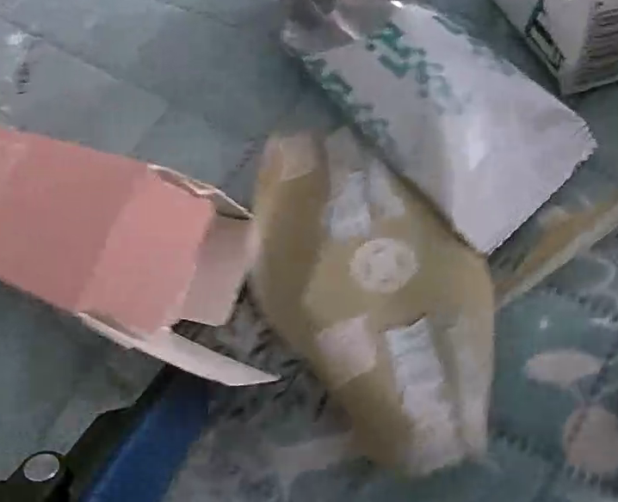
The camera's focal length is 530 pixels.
distance from camera to the point at (192, 398) in centimeters? Roughly is fine. Number only.
Answer:
11
distance from camera to the point at (426, 68) in centimeters? Roughly is fine. Number only.
Answer:
13
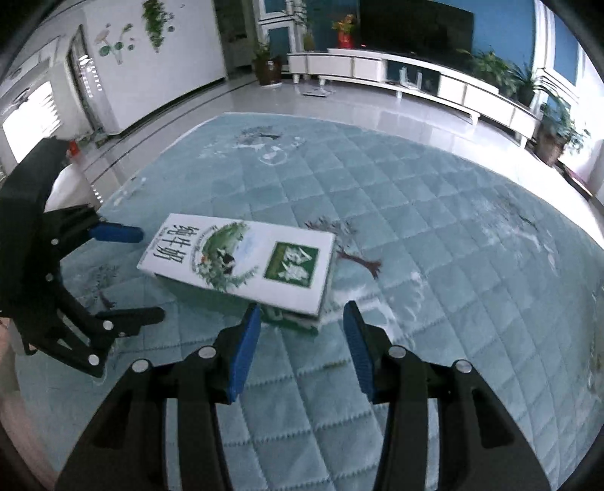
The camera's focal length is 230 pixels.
distance from camera to the point at (207, 326) in centimeters? Roughly is fine. Number only.
Answer:
15
distance from camera to the point at (424, 129) in centimeters? Roughly is fine. Number only.
Answer:
135
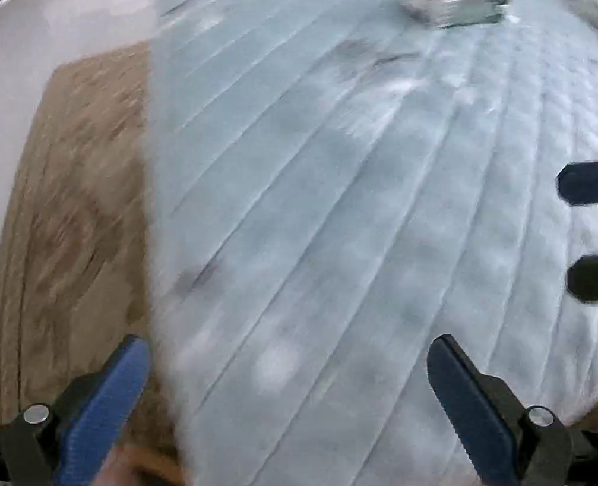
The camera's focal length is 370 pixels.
distance from camera to the point at (278, 284) in centimeters? Roughly is fine. Number only.
Answer:
18
distance from camera to the point at (524, 24) in centimeters? Roughly is fine. Number only.
Answer:
34
